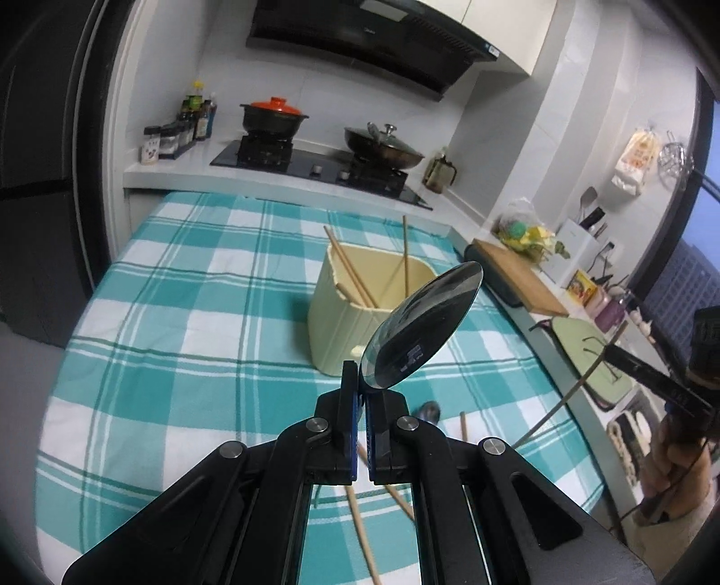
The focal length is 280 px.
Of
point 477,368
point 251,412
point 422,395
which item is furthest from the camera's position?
point 477,368

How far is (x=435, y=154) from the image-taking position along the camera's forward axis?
1.253 m

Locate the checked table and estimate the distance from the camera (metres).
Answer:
(179, 315), 0.329 metres

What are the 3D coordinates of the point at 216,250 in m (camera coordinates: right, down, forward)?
(-0.261, -0.089, 0.464)

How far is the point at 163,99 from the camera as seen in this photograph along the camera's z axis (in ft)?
1.784

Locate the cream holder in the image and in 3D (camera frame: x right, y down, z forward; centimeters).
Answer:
[346, 328], at (-1.2, 3.2, 29.6)

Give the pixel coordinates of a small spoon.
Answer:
(429, 412)

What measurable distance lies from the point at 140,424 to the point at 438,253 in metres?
0.795

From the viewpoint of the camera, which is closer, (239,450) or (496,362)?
(239,450)

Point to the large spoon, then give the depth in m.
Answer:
(420,324), 0.091 m

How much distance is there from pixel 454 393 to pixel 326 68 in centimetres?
125.3

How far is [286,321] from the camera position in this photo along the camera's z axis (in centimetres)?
39.8

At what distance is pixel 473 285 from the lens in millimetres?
90

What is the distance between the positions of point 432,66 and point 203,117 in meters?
0.944

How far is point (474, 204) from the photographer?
1.062 metres

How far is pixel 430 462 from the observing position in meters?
0.062

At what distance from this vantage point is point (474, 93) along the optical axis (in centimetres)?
101.5

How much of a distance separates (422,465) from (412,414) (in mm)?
307

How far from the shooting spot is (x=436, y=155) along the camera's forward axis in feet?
4.105

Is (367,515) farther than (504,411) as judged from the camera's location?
No

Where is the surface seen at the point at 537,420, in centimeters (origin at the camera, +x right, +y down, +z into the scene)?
(32.4, 22.1, 39.0)
